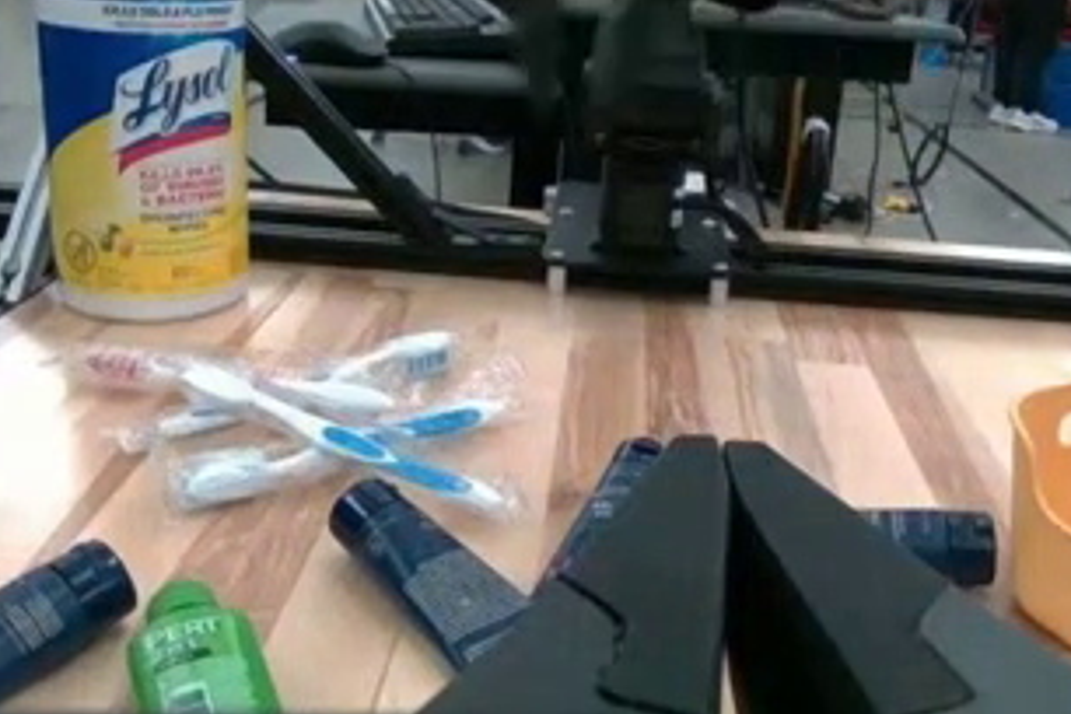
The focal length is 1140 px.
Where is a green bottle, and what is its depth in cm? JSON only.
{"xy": [197, 652], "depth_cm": 34.1}
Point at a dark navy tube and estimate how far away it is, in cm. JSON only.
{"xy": [19, 635], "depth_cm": 35.3}
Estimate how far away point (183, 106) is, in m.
0.611
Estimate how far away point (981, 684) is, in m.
0.061
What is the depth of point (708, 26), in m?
1.194
